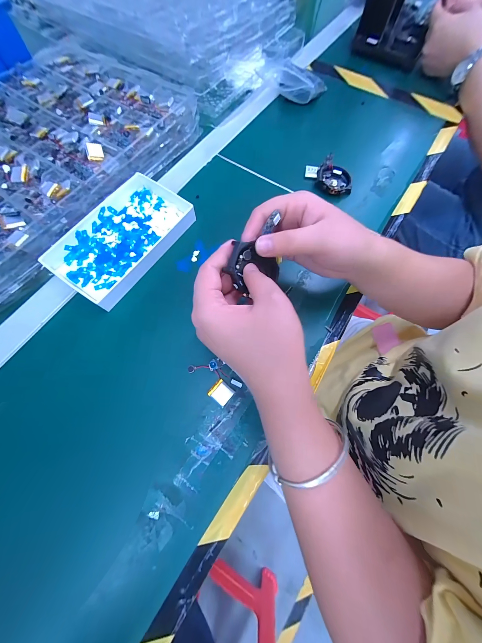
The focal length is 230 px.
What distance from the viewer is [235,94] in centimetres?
40.9

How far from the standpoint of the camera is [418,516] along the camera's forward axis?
0.16 metres

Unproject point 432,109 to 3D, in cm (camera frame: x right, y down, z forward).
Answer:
(34.4, -38.1, 40.9)

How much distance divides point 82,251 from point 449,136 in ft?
2.01

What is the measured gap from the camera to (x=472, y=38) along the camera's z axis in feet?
1.25

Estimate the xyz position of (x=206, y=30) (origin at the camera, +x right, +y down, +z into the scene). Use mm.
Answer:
(-56, -465, 363)

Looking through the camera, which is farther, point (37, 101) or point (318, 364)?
point (37, 101)

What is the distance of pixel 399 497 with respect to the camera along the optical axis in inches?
7.01

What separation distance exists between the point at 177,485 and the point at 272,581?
91.6 centimetres

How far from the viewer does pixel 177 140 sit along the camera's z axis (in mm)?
354

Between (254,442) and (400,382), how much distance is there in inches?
6.93

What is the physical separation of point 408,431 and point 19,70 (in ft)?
2.39

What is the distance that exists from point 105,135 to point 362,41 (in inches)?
21.66

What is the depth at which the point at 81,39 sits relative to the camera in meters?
0.44

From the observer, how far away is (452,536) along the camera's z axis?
5.14 inches

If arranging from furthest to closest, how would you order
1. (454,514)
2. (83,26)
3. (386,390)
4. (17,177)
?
(83,26) > (17,177) > (386,390) > (454,514)

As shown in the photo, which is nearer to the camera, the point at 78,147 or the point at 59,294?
the point at 59,294

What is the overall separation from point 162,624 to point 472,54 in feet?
2.77

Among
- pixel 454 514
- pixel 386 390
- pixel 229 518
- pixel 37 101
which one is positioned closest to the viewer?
pixel 454 514

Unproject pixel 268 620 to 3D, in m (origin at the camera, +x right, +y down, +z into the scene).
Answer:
(0.077, 0.839, 0.638)

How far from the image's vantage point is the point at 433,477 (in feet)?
0.50

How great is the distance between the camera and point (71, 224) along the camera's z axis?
0.967 ft

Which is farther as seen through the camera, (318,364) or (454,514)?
(318,364)
